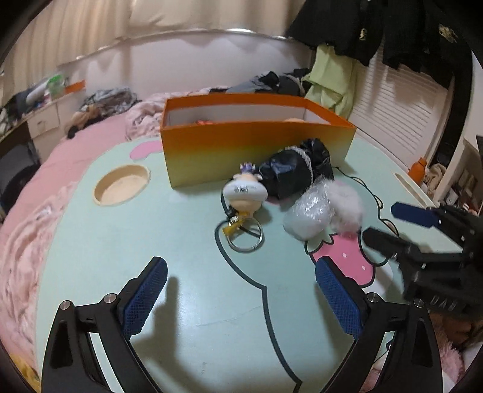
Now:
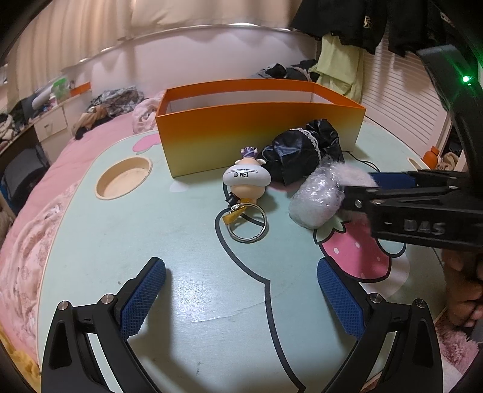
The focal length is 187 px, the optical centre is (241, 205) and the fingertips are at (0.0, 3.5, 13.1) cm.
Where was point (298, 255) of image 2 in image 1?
[291, 264]
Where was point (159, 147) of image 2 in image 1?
[158, 157]
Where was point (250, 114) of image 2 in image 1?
[249, 131]
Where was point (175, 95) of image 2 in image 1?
[175, 105]
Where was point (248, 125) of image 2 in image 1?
[247, 141]
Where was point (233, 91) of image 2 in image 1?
[231, 104]
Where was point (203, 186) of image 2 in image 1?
[201, 197]
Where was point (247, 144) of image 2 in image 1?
[245, 160]
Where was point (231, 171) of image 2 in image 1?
[231, 186]
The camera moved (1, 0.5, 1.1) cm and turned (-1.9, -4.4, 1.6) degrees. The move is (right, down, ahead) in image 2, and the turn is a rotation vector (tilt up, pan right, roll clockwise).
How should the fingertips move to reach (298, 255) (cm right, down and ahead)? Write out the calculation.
Match in image 1: (291, 264)
Lens distortion: small
Corrected for the turn = (291, 264) rotated by (1.9, 4.4, -1.6) degrees = (308, 257)
Parallax in x = 308 - 298 = 10 px
Pixels from centre = 308 - 241 = 67 px
Depth = (focal length * move right - pixels from centre * move ahead) / parallax = (187 * 1 - 67 * 1.1) / 10 = (187 - 73.7) / 10 = 113.3 / 10 = 11.3 cm
Right of the camera: about 3.6 cm
Down from the camera: about 3.2 cm
Offset = (right, down, depth) - fingertips = (3.6, 3.2, 11.3) - (0.0, 3.5, 13.1) = (3.6, -0.3, -1.8) cm
Between the fingers? maybe
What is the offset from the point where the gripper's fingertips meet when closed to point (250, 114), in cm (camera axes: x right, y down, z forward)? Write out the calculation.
Match in image 1: (249, 131)
Lens distortion: small
Corrected for the turn = (249, 131) rotated by (1.9, 4.4, -1.6) degrees = (261, 123)
Parallax in x = 261 - 250 = 11 px
Pixels from centre = 261 - 241 = 20 px
Depth = (focal length * move right - pixels from centre * move ahead) / parallax = (187 * 1 - 20 * 1.1) / 11 = (187 - 22) / 11 = 165 / 11 = 15.0 cm
Right of the camera: about 0.8 cm
Down from the camera: about -8.0 cm
Offset = (right, down, depth) - fingertips = (0.8, -8.0, 15.0) - (0.0, 3.5, 13.1) = (0.8, -11.5, 1.9) cm
Between the fingers? no
